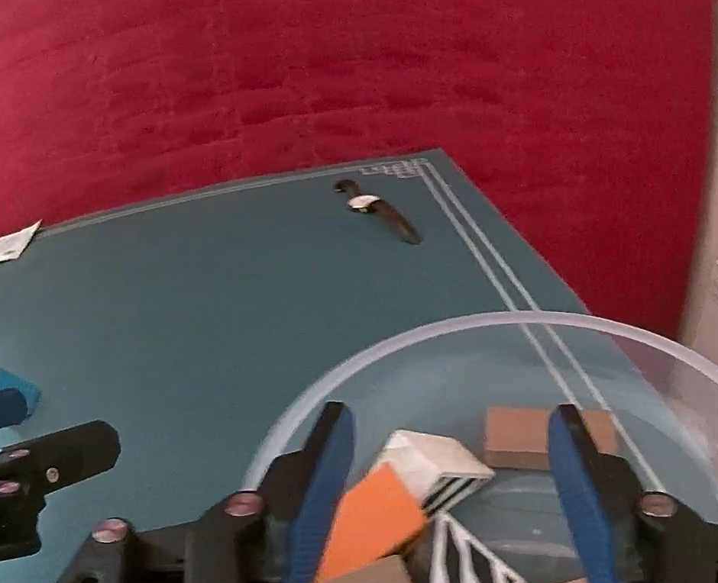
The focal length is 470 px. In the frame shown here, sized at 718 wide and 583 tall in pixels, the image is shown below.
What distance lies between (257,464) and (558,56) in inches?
25.66

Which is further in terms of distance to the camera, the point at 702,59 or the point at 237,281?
the point at 702,59

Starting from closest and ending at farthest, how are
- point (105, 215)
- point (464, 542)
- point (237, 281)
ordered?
point (464, 542) → point (237, 281) → point (105, 215)

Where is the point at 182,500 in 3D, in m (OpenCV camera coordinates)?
(-0.093, 0.103, 0.209)

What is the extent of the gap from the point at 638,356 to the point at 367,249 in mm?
250

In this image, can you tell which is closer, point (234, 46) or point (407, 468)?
point (407, 468)

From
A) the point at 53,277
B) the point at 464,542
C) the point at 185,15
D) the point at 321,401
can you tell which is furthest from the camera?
the point at 185,15

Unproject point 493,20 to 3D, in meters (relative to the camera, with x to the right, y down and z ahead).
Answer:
(0.170, -0.376, 0.552)

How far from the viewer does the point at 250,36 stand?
1.834ft

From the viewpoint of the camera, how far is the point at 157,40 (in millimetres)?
549

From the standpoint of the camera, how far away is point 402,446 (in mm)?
186

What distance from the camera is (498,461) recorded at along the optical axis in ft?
0.64

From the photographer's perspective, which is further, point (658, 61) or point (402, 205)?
point (658, 61)

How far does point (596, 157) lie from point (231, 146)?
54.8 cm

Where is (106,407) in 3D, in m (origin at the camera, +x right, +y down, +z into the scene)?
(-0.170, 0.075, 0.274)

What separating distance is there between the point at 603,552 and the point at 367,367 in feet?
0.55

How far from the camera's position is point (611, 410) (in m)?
0.21

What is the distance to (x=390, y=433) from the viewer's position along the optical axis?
22.3 centimetres

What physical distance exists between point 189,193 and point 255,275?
30.7cm

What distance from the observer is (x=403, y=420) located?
0.23 meters

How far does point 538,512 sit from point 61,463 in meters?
0.19

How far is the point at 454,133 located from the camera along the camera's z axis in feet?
2.06

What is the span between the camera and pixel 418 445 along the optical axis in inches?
7.31
